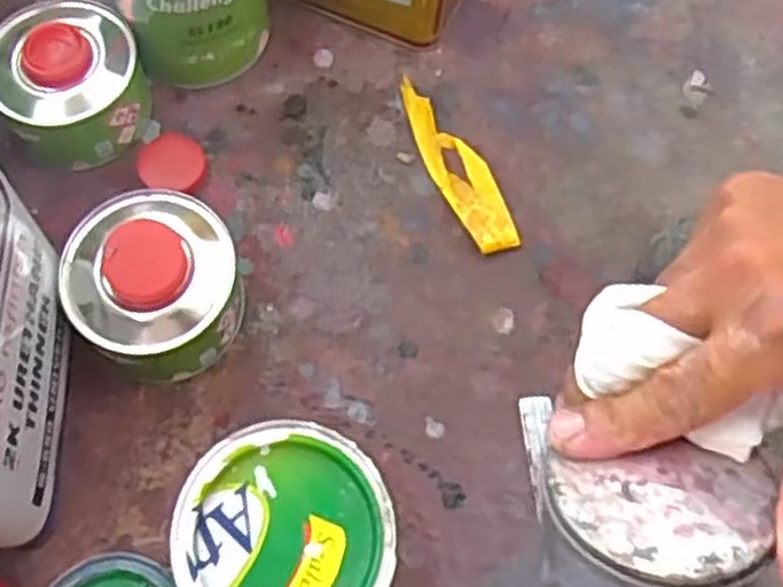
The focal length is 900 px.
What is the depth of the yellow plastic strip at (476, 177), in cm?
62.4
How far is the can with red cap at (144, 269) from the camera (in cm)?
54.2
